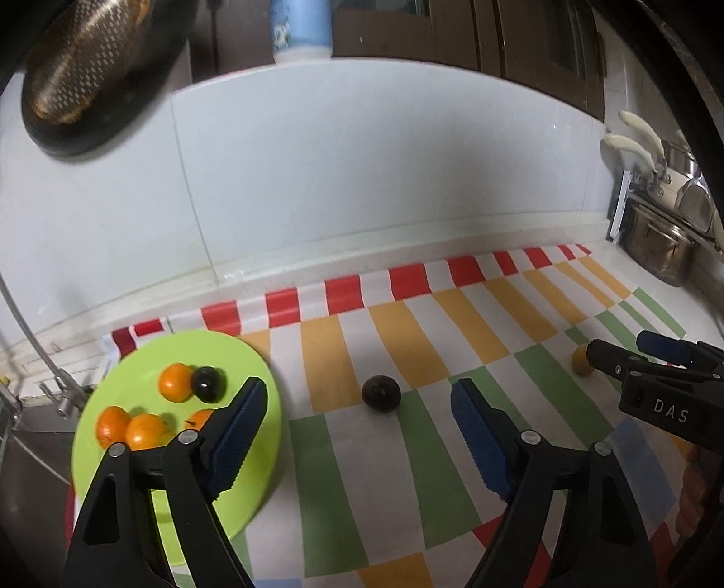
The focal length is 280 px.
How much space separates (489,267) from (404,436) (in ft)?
0.802

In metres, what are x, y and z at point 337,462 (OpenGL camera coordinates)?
(-0.014, -0.102, -0.162)

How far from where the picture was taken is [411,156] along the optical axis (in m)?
0.254

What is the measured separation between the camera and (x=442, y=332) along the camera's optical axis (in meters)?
0.250

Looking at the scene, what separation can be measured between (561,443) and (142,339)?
417mm

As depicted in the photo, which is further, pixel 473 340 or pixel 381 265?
pixel 381 265

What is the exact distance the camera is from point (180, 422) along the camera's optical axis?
0.587 ft

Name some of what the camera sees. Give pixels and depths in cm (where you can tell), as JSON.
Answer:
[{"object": "pan", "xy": [86, 77]}, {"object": "striped cloth", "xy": [407, 344], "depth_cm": 24.3}, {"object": "lime green plate", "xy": [254, 362], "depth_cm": 21.1}, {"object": "yellow fruit", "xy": [578, 361], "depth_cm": 18.4}, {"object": "loose dark plum", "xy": [381, 394], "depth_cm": 18.1}]

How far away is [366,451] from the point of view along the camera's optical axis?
167 mm

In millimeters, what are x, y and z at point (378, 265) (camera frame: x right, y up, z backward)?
(21, 46, -302)

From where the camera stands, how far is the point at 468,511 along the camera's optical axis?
0.408ft

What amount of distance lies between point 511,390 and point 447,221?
20.9 centimetres

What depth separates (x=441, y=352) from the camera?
23.2cm

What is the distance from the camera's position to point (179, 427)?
17.5 centimetres

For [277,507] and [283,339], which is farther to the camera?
[283,339]

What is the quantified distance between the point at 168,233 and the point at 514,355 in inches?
13.84

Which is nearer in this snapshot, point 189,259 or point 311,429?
point 311,429

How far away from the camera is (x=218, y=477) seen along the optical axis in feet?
0.203
